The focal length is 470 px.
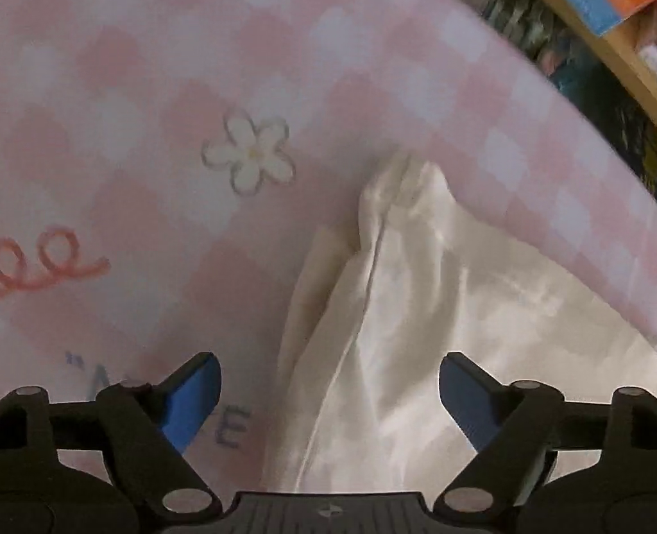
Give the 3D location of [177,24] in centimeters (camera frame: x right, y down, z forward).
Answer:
(-7.0, -11.1, 19.3)

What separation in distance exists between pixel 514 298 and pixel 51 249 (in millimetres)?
206

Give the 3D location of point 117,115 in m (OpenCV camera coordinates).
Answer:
(-0.088, -0.063, 0.180)

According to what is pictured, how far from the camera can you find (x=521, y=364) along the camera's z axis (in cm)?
21.4

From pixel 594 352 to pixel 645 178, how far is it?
212mm

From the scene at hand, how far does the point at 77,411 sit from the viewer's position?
8.0 centimetres

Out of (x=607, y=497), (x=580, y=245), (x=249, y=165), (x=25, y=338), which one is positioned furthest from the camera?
(x=580, y=245)

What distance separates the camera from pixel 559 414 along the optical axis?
0.079 m

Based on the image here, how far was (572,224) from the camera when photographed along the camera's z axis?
23.8 centimetres

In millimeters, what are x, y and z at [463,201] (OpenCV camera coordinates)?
(64, -31, 219)

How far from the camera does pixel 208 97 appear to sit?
7.56 inches

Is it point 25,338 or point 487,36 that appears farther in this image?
point 487,36

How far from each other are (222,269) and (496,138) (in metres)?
0.152

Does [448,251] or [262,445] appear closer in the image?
[262,445]

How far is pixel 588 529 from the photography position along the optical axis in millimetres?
47

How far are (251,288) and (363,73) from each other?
11.5cm

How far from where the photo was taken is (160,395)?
98mm

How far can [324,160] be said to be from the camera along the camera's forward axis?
0.664 feet

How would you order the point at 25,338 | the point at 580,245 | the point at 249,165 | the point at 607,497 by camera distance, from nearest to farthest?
1. the point at 607,497
2. the point at 25,338
3. the point at 249,165
4. the point at 580,245

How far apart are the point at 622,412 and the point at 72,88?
22.0 centimetres

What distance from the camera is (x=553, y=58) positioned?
0.294 meters

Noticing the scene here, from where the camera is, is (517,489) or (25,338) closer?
(517,489)

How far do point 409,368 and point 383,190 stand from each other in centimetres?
7.6
